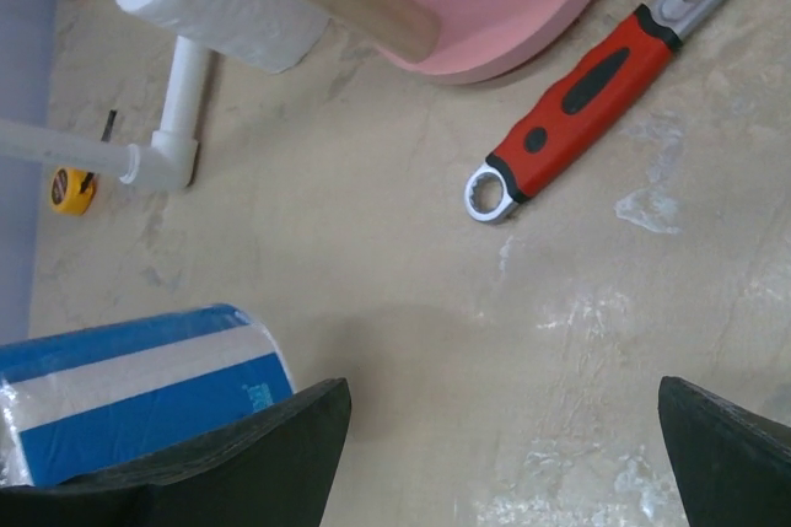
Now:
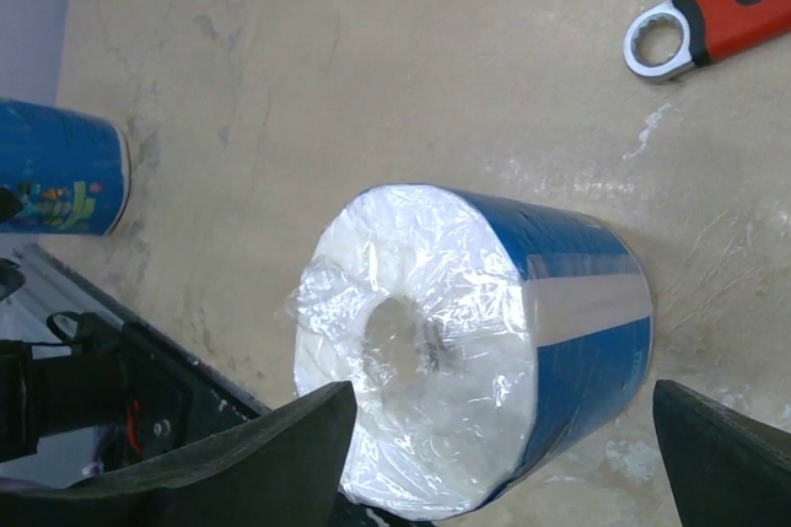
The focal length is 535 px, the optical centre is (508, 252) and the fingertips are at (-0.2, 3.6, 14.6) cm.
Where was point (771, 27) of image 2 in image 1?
[557, 162]
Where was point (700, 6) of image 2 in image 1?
[506, 161]
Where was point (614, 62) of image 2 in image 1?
[464, 216]
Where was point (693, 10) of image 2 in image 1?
[502, 165]
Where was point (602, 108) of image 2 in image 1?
[466, 254]
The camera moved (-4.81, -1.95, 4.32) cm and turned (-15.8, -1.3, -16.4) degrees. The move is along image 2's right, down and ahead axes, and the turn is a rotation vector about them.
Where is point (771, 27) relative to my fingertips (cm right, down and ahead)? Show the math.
Match in image 1: (557, 162)
Lens distortion: small
With the camera's turn undone = (557, 162) rotated by (15.8, 1.3, 16.4) degrees = (622, 22)
Parallax in x = 622 − 771 = -149 px
Pixels from centre = 622 − 508 = 114 px
Depth = (focal length × move right − pixels from centre × move ahead) / parallax = (535 × (-4.81) − 114 × 4.32) / (-149) = (-2573.35 − 492.48) / (-149) = -3065.83 / (-149) = 20.6 cm
Right of the camera = (x − centre x) × depth / focal length = (771 − 508) × 20.6 / 535 = 10.1 cm
Down from the camera = (y − centre y) × depth / focal length = (27 − 252) × 20.6 / 535 = -8.7 cm
Offset = (right, down, depth) − fingertips = (10.1, -8.7, 20.6) − (-0.2, 3.6, 14.6) = (10.3, -12.3, 6.0) cm
Would closing now pinch that exact spot? no
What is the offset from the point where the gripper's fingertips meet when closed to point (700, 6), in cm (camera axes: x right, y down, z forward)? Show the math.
Match in image 1: (506, 161)
Lens distortion: small
With the camera's turn undone = (506, 161) rotated by (15.8, 1.3, 16.4) degrees = (569, 5)
Parallax in x = 569 − 700 = -131 px
Pixels from centre = 569 − 508 = 61 px
Depth = (focal length × move right − pixels from centre × move ahead) / parallax = (535 × (-4.81) − 61 × 4.32) / (-131) = (-2573.35 − 263.52) / (-131) = -2836.87 / (-131) = 21.7 cm
Right of the camera ≈ 7.9 cm
Down from the camera ≈ -10.0 cm
Offset = (right, down, depth) − fingertips = (7.9, -10.0, 21.7) − (-0.2, 3.6, 14.6) = (8.1, -13.6, 7.1) cm
Would closing now pinch that exact spot? no
